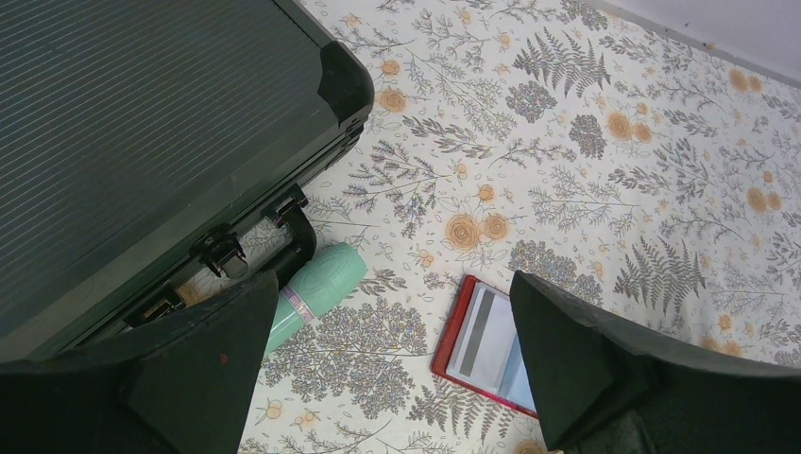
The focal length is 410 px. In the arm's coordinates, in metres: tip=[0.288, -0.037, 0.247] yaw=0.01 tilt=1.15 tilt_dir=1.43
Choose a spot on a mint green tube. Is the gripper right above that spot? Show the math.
Mint green tube: pixel (324, 281)
Where the gripper would land: (321, 313)
Gap right in the image ≈ 0.000 m
Gap up in the image ≈ 0.025 m
Image right, in the arm's axes = (cos(yaw), sin(yaw)) = (cos(0.01), sin(0.01)) = (1.000, 0.010)
Image up, in the arm's axes = (-sin(yaw), cos(yaw)) = (-0.010, 1.000)
Move = gap right × image right + gap up × image up = 0.000 × (1.000, 0.010) + 0.025 × (-0.010, 1.000) = (0.000, 0.025) m
New position = tip + move = (0.288, -0.037) + (0.000, 0.025) = (0.288, -0.012) m
Length of the move = √(0.000² + 0.025²) = 0.025 m
Lined up (within 0.02 m)? 0.025 ≥ 0.02, so no
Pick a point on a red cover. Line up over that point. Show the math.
Red cover: pixel (446, 345)
Where the gripper would land: (321, 313)
Gap right in the image ≈ 0.125 m
Gap up in the image ≈ -0.027 m
Image right, in the arm's axes = (cos(yaw), sin(yaw)) = (cos(0.01), sin(0.01)) = (1.000, 0.010)
Image up, in the arm's axes = (-sin(yaw), cos(yaw)) = (-0.010, 1.000)
Move = gap right × image right + gap up × image up = 0.125 × (1.000, 0.010) + (-0.027) × (-0.010, 1.000) = (0.125, -0.026) m
New position = tip + move = (0.288, -0.037) + (0.125, -0.026) = (0.413, -0.063) m
Length of the move = √(0.125² + (-0.026)²) = 0.128 m
Lined up already (within 0.02 m)? 0.128 ≥ 0.02, so no
